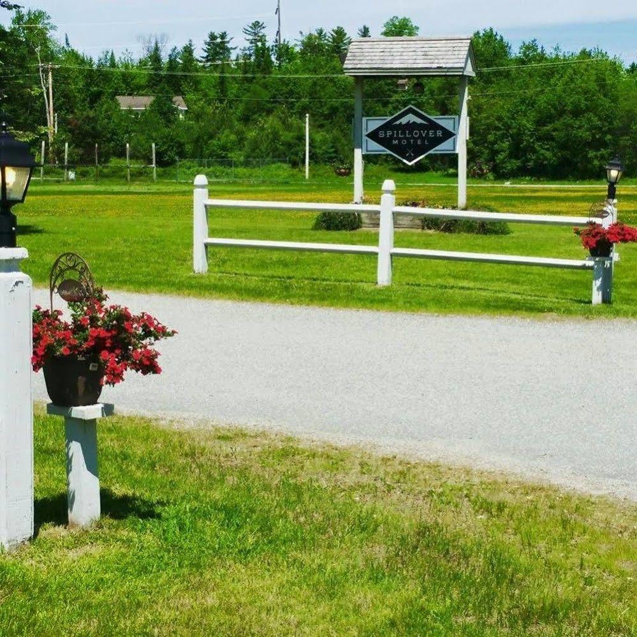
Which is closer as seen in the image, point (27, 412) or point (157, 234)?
point (27, 412)

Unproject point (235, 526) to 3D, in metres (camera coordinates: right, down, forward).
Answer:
(-0.37, 0.94, 5.41)

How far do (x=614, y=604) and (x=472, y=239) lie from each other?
1798cm

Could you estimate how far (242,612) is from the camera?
4.43 meters

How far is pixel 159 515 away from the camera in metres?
5.51

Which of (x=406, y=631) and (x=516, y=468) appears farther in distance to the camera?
(x=516, y=468)

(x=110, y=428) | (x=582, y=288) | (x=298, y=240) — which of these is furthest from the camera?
(x=298, y=240)

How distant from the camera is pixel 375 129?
74.6 feet

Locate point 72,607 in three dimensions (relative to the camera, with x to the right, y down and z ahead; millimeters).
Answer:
(-909, 1068, 4422)

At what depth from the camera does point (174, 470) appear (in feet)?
21.2

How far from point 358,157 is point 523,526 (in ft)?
60.6

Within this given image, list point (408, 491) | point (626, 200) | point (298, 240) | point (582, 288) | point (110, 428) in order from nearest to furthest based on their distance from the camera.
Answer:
point (408, 491) < point (110, 428) < point (582, 288) < point (298, 240) < point (626, 200)

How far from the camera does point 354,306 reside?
1319cm

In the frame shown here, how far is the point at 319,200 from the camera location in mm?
41781

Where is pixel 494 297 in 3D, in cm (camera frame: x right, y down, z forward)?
(204, -24, 1389)

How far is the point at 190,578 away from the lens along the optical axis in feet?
15.6

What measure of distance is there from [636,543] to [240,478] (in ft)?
6.74

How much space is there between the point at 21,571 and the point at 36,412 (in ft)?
10.7

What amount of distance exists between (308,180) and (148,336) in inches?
2549

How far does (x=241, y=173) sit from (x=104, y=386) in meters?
63.2

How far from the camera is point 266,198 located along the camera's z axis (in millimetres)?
42875

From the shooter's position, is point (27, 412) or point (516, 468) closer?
point (27, 412)

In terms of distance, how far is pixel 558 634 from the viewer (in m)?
4.34
